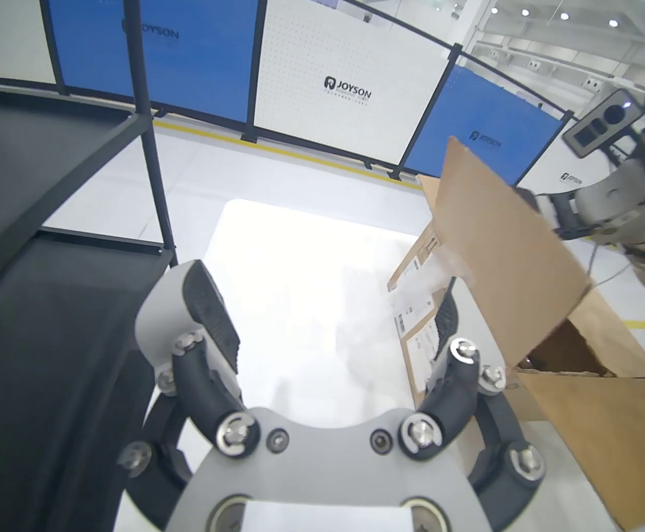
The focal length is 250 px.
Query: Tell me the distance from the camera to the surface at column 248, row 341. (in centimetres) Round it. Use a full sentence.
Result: The surface at column 248, row 341 sits 33 centimeters from the camera.
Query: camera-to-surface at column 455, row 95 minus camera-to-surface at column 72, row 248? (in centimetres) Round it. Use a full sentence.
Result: The depth of the surface at column 455, row 95 minus the depth of the surface at column 72, row 248 comes out to 152 centimeters.
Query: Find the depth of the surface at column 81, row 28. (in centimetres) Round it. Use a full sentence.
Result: In camera coordinates, the surface at column 81, row 28 has a depth of 154 centimeters.
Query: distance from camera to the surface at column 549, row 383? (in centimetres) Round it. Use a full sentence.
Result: The camera's distance to the surface at column 549, row 383 comes out to 19 centimeters.
